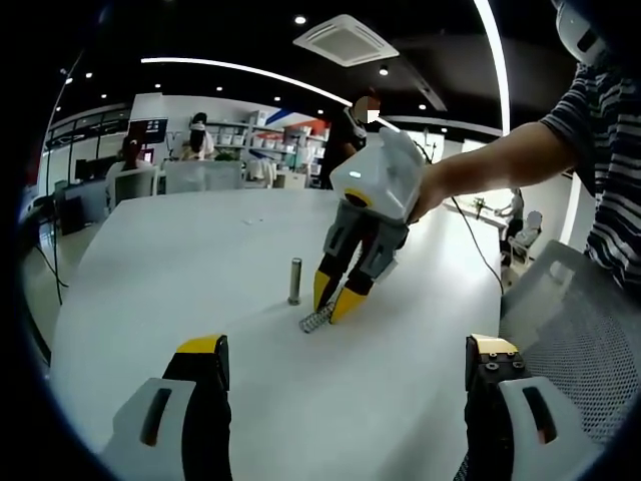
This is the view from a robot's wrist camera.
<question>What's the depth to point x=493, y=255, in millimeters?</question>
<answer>655 mm</answer>
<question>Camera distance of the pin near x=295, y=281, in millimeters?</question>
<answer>240 mm</answer>
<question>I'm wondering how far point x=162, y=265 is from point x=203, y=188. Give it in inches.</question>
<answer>35.5 in</answer>
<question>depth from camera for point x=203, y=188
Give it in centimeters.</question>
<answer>95.4 cm</answer>
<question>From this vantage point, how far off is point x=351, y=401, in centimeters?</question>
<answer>13.9 cm</answer>
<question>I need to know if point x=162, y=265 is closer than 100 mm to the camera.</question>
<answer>no</answer>
